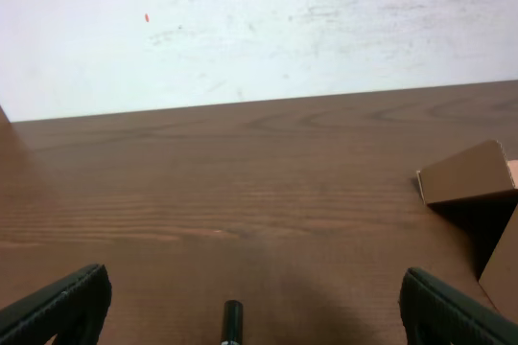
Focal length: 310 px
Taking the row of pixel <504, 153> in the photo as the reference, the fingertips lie below it.
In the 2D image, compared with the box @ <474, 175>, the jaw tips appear lower.
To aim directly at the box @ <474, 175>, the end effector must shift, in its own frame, down.
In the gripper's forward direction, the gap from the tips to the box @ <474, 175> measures 15 cm.
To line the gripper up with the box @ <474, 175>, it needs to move 18 cm right.
